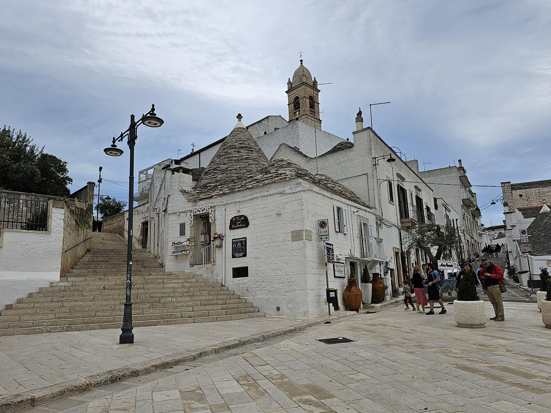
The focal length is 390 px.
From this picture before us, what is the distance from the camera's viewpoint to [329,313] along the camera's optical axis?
12.5 meters

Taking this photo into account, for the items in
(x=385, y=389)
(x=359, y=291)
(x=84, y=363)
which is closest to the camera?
(x=385, y=389)

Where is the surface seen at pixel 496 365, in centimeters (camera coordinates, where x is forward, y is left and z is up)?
(537, -307, -221)

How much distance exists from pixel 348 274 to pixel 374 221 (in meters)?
4.30

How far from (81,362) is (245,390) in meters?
3.10

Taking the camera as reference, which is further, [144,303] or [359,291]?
[359,291]

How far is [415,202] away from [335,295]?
15.3m

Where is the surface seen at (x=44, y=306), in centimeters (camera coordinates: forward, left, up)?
(1024, 610, -263)

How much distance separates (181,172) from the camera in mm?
17999

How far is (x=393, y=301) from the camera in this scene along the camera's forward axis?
16.9 metres

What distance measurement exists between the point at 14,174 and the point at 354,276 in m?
16.1

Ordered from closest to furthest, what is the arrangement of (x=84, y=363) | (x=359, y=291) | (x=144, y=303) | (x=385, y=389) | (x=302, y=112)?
(x=385, y=389)
(x=84, y=363)
(x=144, y=303)
(x=359, y=291)
(x=302, y=112)

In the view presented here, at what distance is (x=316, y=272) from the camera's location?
13.0 m

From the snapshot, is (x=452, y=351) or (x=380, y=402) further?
(x=452, y=351)

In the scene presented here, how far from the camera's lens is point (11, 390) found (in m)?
4.61

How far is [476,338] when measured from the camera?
739cm

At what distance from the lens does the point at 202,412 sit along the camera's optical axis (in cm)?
384

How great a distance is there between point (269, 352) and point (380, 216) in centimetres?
1343

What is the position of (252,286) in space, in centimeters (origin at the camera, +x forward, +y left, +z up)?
(1372, 83, -284)

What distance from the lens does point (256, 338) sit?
8345 millimetres

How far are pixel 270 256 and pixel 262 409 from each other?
955 centimetres

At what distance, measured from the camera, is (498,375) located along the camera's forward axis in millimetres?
4862

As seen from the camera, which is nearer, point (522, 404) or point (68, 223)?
point (522, 404)
